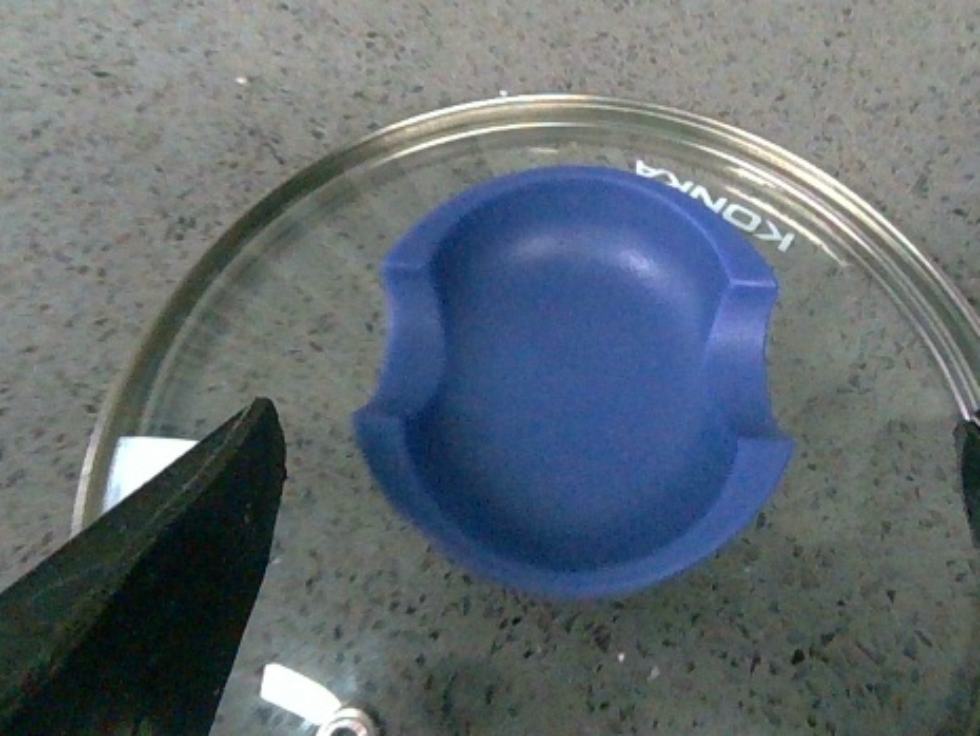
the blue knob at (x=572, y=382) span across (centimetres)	5
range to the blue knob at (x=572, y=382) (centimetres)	11
